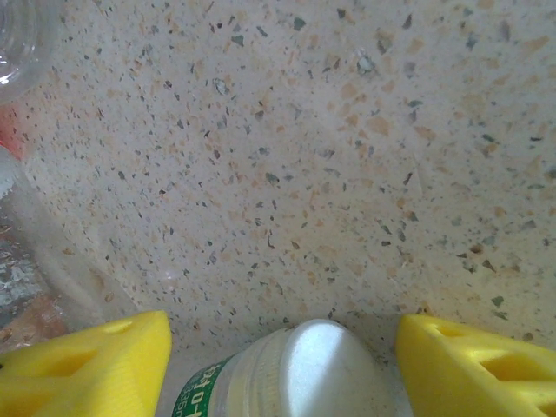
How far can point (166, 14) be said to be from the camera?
97 millimetres

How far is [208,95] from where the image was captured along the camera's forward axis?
98 millimetres

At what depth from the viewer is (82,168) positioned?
0.145m

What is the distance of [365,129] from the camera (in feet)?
0.257

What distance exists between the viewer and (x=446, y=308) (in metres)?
0.082

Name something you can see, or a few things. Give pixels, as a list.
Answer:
- white-capped bottle (304,369)

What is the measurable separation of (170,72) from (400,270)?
0.087 metres

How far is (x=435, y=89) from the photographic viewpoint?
68mm

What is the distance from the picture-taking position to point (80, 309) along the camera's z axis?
0.619ft

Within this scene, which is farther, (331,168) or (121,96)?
(121,96)

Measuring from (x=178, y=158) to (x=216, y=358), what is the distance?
83 millimetres

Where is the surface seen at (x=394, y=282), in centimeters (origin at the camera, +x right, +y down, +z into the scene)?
(3.0, 1.9, 8.7)

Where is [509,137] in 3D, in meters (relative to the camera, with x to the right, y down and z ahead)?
(0.045, -0.014, 0.065)

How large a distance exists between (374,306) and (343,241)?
20 mm

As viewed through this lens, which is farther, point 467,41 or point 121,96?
point 121,96

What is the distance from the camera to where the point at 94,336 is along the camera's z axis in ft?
0.244

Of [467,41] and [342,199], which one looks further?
[342,199]

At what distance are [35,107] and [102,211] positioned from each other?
0.183ft
